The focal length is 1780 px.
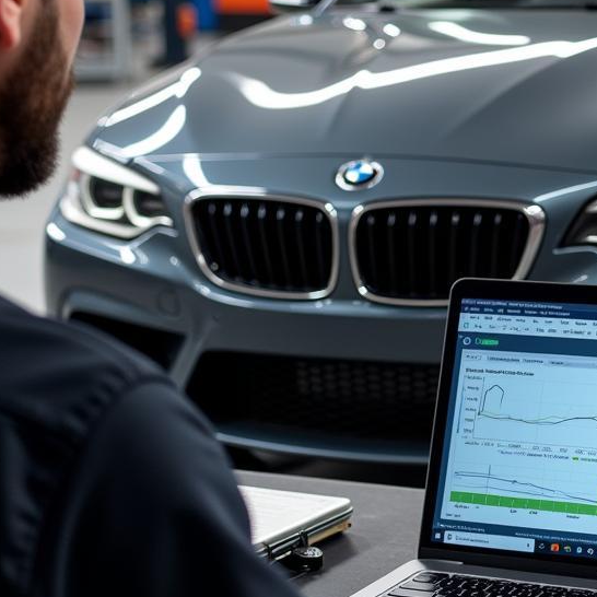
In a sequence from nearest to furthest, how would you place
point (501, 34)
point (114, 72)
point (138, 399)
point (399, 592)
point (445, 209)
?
point (138, 399) < point (399, 592) < point (445, 209) < point (501, 34) < point (114, 72)

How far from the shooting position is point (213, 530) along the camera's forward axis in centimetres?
82

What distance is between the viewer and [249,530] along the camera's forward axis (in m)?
0.87

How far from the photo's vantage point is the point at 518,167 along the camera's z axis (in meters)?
3.18

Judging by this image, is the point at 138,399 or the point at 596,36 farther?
the point at 596,36

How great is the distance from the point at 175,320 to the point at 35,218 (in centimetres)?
460

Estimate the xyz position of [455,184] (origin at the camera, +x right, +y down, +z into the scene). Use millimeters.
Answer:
(280, -204, 3180)

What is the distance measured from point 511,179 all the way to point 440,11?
4.07ft

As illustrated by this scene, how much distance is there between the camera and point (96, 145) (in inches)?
144

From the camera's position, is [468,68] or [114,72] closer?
[468,68]

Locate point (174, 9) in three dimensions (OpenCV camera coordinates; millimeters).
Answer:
(-818, -1909, 11840)

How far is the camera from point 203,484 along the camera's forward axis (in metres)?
0.83

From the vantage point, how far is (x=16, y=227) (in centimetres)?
767

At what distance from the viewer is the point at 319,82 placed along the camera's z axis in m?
3.61

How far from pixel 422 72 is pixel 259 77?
0.36 meters

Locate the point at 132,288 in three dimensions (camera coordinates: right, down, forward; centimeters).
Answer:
(-32, -2, 348)

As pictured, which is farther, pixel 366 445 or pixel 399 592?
pixel 366 445

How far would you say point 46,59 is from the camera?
99 cm

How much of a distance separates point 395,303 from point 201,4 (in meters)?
19.3

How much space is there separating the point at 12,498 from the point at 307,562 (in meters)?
0.81

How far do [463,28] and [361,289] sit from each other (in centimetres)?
94

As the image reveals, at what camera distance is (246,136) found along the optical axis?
345 cm

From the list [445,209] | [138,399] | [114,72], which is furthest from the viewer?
[114,72]
